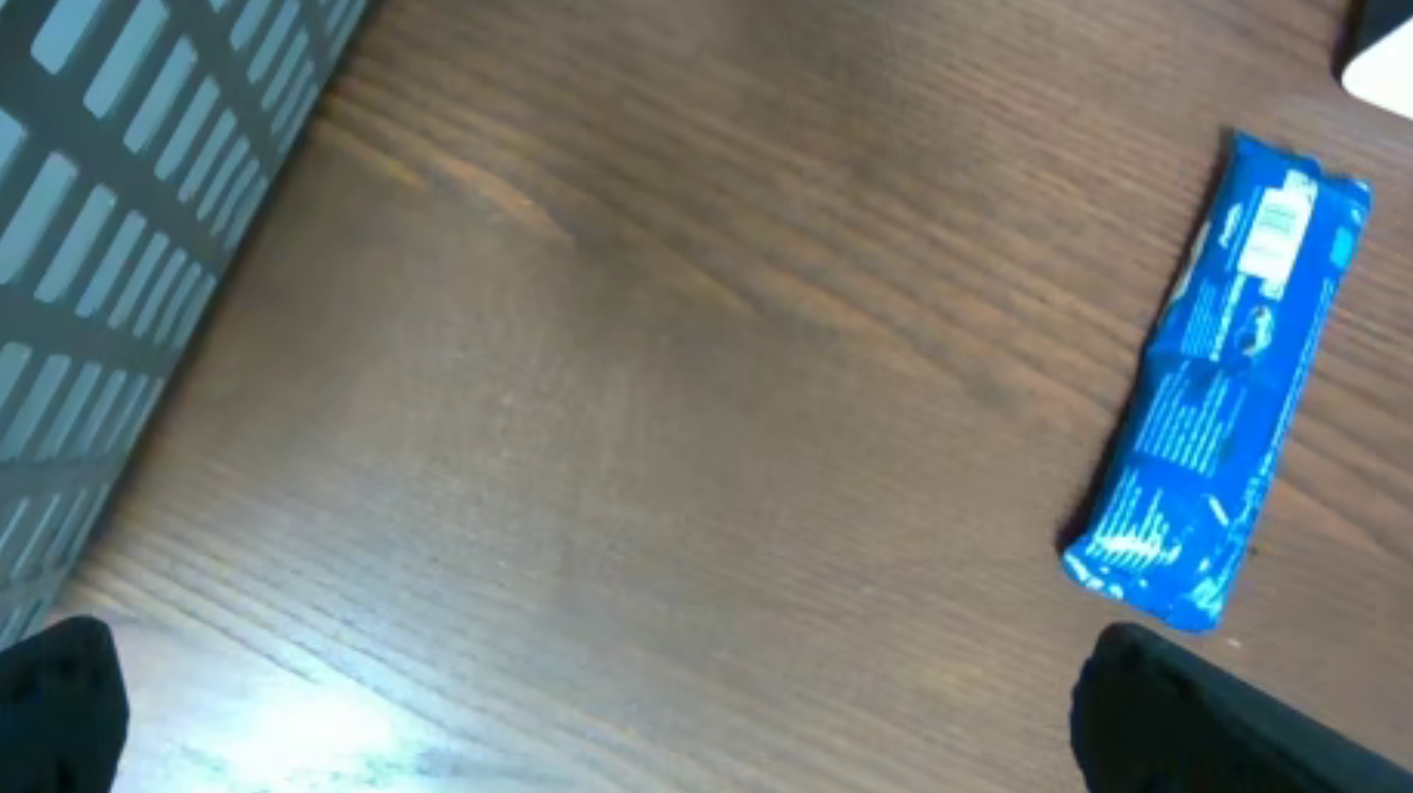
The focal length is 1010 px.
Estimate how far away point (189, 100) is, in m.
0.230
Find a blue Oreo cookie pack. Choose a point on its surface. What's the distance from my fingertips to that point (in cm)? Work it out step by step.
Where the fingertips would meet: at (582, 677), depth ≈ 9.5 cm
Blue Oreo cookie pack: at (1226, 362), depth ≈ 37.1 cm
Forward = object depth - fingertip depth = 37.1 - 9.5 = 27.6 cm
Right of the fingertips ≈ 23.7 cm
Down from the fingertips ≈ -1.9 cm
Distance = √(forward² + right² + down²) = √(27.6² + 23.7² + (-1.9)²) = 36.4 cm
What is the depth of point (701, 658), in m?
0.365
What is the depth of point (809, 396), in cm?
38.4
